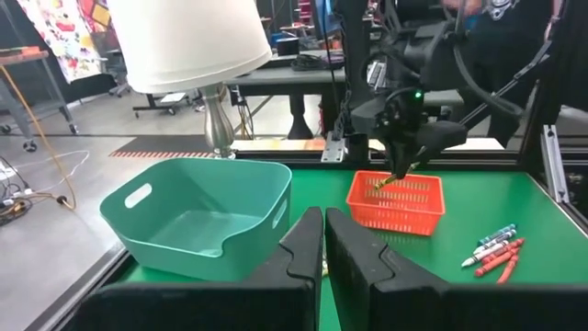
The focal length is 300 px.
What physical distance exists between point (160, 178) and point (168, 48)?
0.238 meters

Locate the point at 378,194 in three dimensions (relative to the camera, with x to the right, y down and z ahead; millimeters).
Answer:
(159, 51, 582)

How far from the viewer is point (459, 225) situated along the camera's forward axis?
1.638 feet

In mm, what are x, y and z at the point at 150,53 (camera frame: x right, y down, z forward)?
(-217, -170, 438)

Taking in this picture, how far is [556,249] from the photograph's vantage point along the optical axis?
1.432ft

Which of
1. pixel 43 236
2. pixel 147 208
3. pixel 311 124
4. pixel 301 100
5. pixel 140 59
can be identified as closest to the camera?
pixel 140 59

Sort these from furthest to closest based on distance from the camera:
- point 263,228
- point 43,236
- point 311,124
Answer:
point 311,124 > point 43,236 > point 263,228

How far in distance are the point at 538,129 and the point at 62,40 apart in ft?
18.791

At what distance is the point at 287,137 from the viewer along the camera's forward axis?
298.6cm

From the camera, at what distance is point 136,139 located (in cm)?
342.5

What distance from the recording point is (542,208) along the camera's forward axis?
20.42 inches

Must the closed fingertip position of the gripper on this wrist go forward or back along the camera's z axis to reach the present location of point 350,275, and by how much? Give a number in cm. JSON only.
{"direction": "back", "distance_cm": 3.8}

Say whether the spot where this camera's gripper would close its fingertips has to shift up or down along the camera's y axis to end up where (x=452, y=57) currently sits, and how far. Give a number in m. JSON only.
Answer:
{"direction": "up", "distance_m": 0.147}

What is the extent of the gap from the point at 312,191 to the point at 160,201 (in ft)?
0.986

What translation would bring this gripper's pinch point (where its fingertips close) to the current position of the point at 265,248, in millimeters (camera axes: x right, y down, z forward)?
(-53, 91, 297)

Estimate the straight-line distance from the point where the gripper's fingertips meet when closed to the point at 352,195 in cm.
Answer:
42.1

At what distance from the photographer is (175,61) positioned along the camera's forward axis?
1.433 feet

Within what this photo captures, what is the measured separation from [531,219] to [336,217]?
0.559 meters

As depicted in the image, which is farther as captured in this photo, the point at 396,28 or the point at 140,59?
the point at 140,59

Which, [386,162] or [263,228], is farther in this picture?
[386,162]

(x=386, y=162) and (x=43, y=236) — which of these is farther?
(x=43, y=236)

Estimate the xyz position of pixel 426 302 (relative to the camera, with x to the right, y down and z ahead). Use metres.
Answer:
(0.017, 0.018, 0.039)

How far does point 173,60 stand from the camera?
1.431ft

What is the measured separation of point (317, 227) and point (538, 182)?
2.257 feet

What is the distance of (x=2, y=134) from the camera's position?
3.842 meters

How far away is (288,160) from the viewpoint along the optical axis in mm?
748

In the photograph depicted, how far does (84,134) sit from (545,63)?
4474 mm
